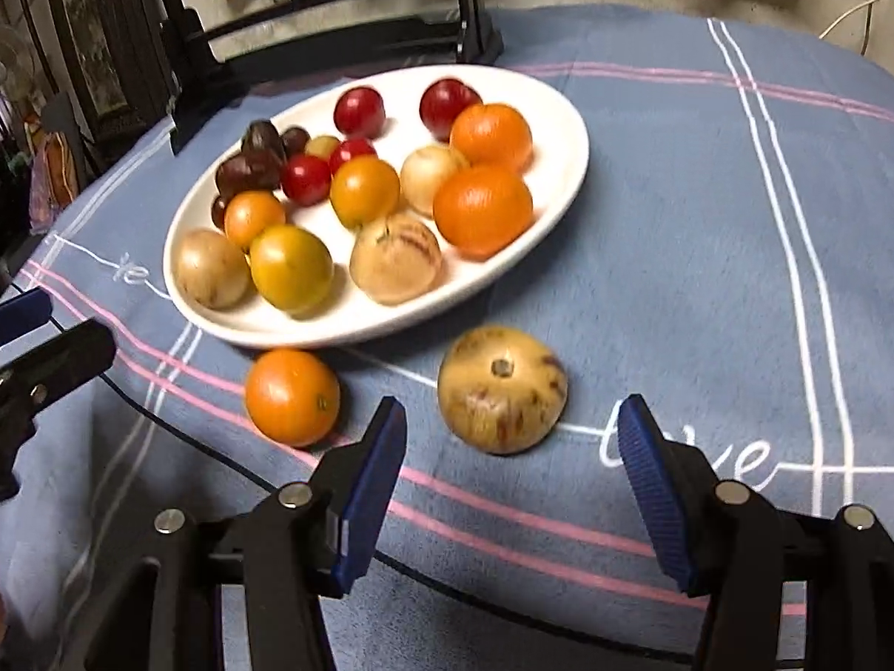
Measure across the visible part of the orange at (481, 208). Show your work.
Physical size ≈ 4.2 cm
Edges: (444, 238), (521, 178)
Apparent size = √((521 - 444)² + (238 - 178)²) = 98 px
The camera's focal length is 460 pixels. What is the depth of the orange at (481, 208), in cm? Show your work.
Depth = focal length · physical size / apparent size = 460 · 4.2 / 98 = 19.7 cm
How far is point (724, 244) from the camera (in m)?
0.20
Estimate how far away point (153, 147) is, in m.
0.39
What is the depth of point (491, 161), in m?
0.23
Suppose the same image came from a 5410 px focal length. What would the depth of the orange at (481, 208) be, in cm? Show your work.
Depth = focal length · physical size / apparent size = 5410 · 4.2 / 98 = 231.9 cm
